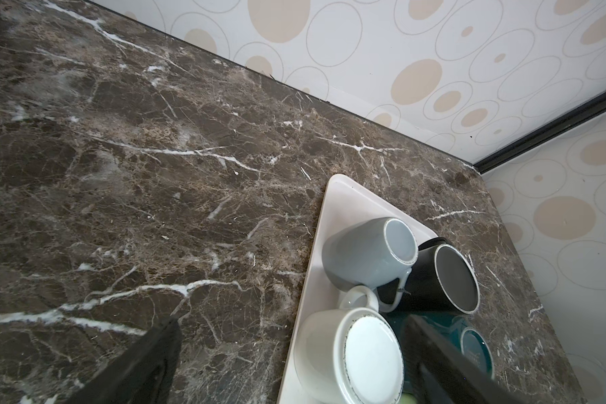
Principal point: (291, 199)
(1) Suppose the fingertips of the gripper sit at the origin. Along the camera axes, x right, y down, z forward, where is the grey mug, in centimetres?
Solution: (9.2, 0.6, 16.2)
